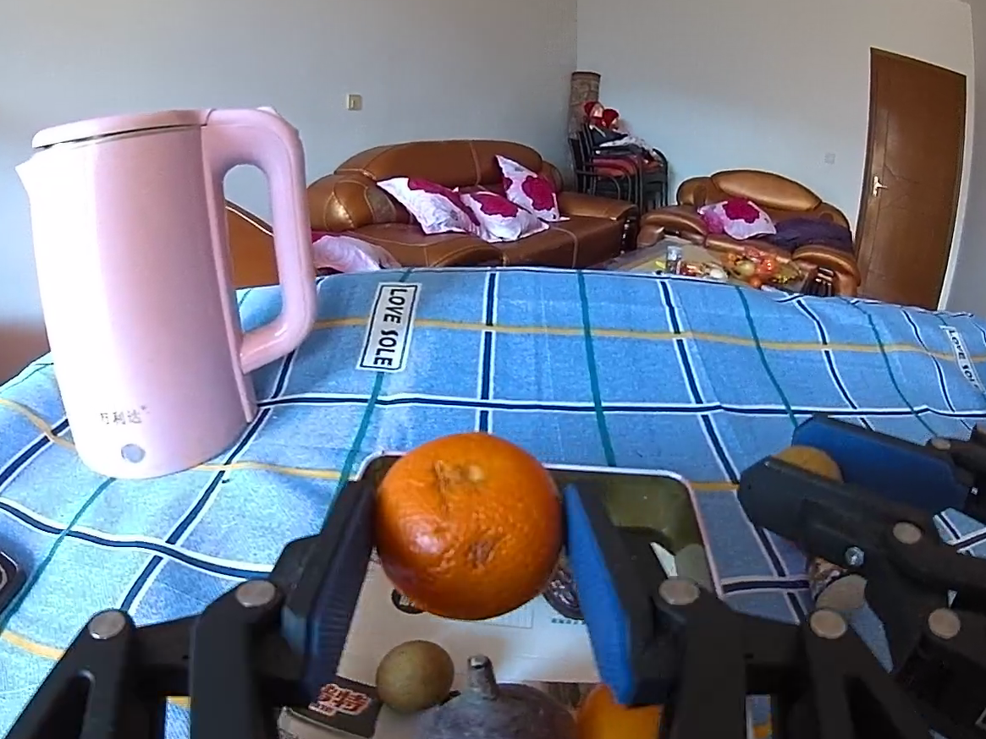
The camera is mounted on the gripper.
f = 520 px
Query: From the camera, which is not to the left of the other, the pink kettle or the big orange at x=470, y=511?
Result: The big orange.
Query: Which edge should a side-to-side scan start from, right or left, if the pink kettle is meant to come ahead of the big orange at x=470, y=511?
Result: Left.
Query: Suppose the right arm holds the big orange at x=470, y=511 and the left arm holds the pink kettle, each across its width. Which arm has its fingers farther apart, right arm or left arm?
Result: Left arm.
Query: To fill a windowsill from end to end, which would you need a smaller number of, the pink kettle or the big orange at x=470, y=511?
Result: The pink kettle.
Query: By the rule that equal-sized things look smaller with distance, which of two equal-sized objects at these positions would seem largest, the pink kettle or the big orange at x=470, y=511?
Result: The big orange.
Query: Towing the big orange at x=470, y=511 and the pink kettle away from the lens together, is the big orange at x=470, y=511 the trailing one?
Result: Yes.
